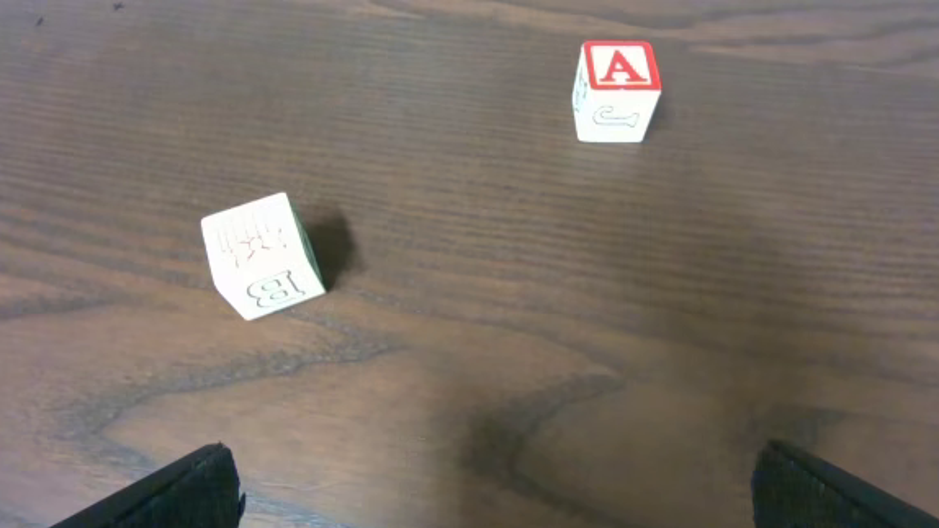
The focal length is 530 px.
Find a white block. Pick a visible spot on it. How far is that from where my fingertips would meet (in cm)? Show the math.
Where the fingertips would meet: at (486, 486), depth: about 9.5 cm
White block: at (257, 246), depth: about 18.0 cm
Forward = object depth - fingertip depth = 18.0 - 9.5 = 8.5 cm
Right of the fingertips: about -7.8 cm
Down from the fingertips: about -5.0 cm
Straight-line distance = sqrt(forward^2 + right^2 + down^2) = sqrt(8.5^2 + (-7.8)^2 + (-5.0)^2) = 12.6 cm
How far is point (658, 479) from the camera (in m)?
0.175
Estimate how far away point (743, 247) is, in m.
0.216
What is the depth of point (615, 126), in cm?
23.0
